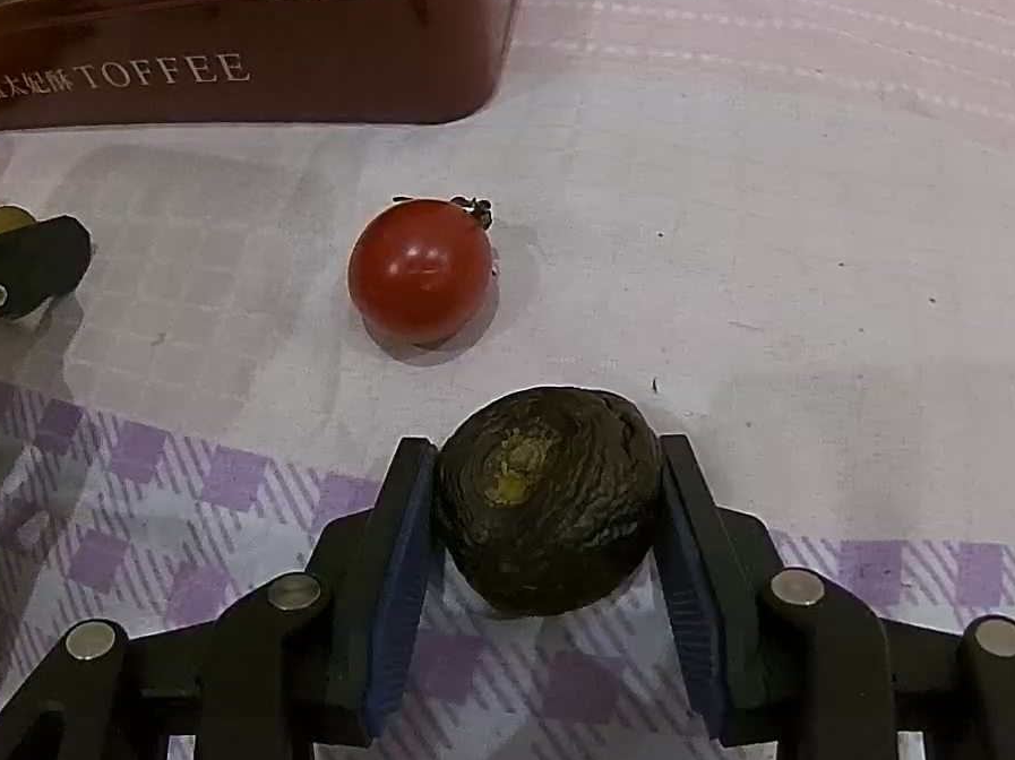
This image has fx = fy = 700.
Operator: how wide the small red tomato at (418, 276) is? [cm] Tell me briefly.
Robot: In reality, the small red tomato at (418, 276) is 2.7cm wide.
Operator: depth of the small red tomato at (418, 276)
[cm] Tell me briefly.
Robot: The camera is separated from the small red tomato at (418, 276) by 12.2cm.
